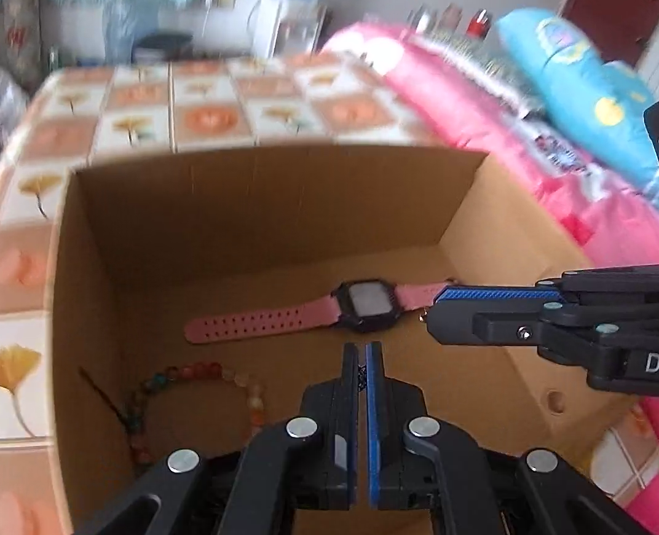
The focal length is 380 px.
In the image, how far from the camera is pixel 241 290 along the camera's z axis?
27.9cm

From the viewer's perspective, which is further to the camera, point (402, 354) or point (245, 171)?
point (402, 354)

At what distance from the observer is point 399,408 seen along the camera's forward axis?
0.091m

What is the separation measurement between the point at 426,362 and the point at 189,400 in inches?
6.79

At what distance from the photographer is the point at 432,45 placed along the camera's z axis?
63.4 centimetres

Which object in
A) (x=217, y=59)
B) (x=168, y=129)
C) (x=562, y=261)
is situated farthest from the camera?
(x=217, y=59)

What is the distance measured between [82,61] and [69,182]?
190.5 cm

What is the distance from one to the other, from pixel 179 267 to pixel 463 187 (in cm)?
23.7

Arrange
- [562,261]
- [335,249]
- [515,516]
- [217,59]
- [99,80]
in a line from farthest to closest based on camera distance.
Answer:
[217,59]
[99,80]
[335,249]
[562,261]
[515,516]

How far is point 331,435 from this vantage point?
8.2 centimetres

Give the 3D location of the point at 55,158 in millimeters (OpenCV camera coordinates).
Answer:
(-310, -119, 327)

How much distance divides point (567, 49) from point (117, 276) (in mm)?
817

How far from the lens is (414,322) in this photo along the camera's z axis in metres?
0.292

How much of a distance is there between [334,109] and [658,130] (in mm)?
445

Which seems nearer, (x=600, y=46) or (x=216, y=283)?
(x=216, y=283)

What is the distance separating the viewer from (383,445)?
3.06 inches

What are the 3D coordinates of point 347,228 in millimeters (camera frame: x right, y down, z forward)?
(14, -31, 294)

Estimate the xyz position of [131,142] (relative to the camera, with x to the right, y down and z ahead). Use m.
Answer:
(-0.231, -0.142, 0.374)

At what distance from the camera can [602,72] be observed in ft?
1.712

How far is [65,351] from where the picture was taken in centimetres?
12.1

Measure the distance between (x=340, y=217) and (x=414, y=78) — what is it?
1.386 ft

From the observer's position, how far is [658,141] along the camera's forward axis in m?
0.113

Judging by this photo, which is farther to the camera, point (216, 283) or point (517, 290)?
point (216, 283)
